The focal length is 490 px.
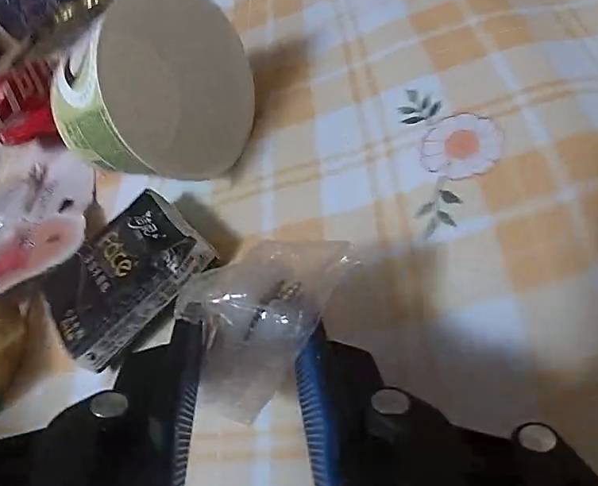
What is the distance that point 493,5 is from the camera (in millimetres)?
202

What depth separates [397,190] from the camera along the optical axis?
17.0 cm

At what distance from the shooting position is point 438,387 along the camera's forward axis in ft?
0.420

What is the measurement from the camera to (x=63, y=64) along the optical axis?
182 mm

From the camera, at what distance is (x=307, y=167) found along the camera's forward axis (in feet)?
0.635

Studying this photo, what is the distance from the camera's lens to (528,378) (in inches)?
4.69

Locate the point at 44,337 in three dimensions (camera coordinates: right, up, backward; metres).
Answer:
(-0.113, -0.045, -0.197)

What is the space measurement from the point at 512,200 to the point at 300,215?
3.02 inches

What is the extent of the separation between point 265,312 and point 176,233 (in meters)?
0.069

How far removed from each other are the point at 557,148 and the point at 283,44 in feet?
0.528

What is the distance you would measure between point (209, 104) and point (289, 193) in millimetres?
51

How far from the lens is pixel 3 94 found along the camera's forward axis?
26.4cm

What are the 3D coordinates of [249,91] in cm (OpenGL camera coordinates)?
(-2.2, 6.9, -21.6)

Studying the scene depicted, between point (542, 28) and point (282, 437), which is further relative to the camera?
point (542, 28)

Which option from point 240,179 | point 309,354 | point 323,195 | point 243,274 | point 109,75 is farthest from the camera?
point 240,179

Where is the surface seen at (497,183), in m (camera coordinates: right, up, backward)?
(0.067, 0.019, -0.155)

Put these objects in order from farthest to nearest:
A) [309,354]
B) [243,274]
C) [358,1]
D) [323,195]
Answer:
1. [358,1]
2. [323,195]
3. [243,274]
4. [309,354]

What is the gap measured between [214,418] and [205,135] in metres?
0.111

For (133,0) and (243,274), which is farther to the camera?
(133,0)

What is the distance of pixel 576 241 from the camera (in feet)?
0.436

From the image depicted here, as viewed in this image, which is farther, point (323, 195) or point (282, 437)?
point (323, 195)

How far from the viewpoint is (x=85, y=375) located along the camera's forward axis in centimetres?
17.7

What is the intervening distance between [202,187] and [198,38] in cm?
6.5
